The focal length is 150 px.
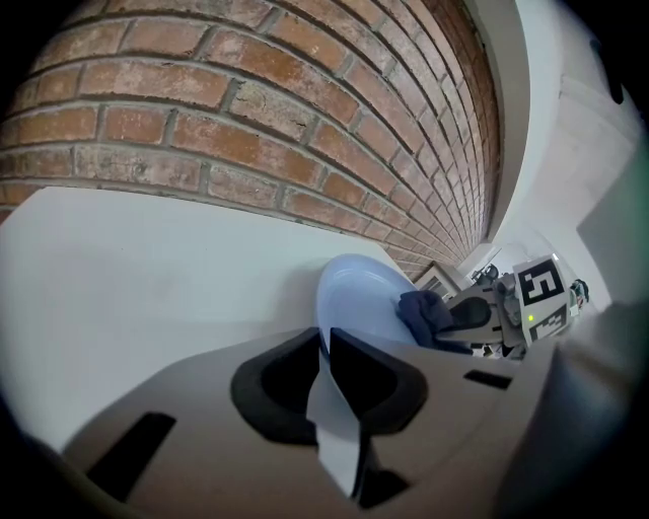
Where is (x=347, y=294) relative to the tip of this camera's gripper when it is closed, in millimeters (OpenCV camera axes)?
(22, -5, 82)

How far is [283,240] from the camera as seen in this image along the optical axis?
0.244 metres

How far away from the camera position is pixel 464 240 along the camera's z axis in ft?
3.657

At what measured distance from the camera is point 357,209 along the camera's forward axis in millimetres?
344

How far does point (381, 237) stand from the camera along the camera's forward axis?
47.2 cm

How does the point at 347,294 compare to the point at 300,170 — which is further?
the point at 300,170

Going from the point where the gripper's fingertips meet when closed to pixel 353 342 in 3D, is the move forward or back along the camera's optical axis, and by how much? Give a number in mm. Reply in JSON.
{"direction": "back", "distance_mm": 28}

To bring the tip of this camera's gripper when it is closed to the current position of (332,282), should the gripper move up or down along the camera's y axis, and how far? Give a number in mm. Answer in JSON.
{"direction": "up", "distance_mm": 23}

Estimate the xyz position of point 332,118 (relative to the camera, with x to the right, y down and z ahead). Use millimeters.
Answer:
(12, -213, 187)

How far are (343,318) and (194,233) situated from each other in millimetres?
208

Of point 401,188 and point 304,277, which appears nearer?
point 304,277

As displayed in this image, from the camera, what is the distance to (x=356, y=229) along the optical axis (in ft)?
1.291

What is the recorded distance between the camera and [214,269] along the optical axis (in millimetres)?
146

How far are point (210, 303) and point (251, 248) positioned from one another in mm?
93

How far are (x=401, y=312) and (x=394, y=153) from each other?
0.312 metres

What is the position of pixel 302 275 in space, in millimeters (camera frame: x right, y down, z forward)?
(-30, 26, 215)

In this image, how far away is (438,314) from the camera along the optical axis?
17.2 centimetres

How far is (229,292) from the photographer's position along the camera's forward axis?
14.1 cm

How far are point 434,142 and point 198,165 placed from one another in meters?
0.494

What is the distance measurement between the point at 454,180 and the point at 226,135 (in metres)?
0.675

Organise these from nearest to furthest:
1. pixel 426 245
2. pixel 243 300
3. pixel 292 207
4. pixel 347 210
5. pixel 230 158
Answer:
pixel 243 300 < pixel 230 158 < pixel 292 207 < pixel 347 210 < pixel 426 245

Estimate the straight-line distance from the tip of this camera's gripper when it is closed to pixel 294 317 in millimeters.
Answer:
69

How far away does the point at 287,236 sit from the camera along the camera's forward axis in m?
0.257

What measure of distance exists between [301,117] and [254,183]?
0.405 ft

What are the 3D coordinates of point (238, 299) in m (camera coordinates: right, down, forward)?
(-0.087, 0.043, 0.142)

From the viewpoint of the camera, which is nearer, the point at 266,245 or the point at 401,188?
the point at 266,245

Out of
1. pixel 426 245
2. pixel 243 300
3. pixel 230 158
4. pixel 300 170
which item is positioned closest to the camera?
pixel 243 300
